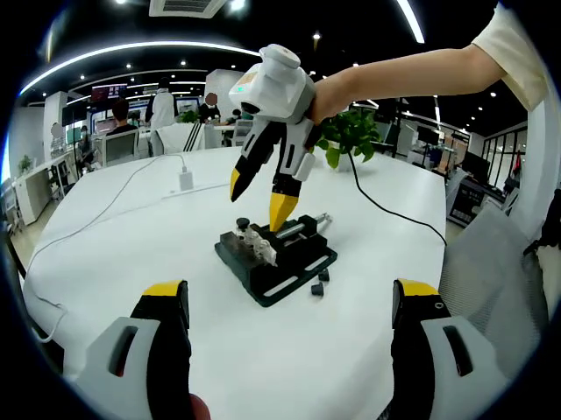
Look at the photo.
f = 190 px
> What's the depth to the vise at pixel (276, 257)?
I'd say 22.0 cm.
> So is the spot at pixel (390, 147) further from the camera than 90 cm, would you say? Reply YES or NO.
YES
> How far back from the lens is the spot at pixel (427, 122)?
About 420.8 cm.
> Between the spot at pixel (148, 171) and the spot at pixel (394, 219), which is further from where the shot was taken?
The farther one is the spot at pixel (148, 171).
> Quick one: how much further out is the spot at pixel (329, 173) than the spot at pixel (157, 211)?
Just about 39.3 cm.
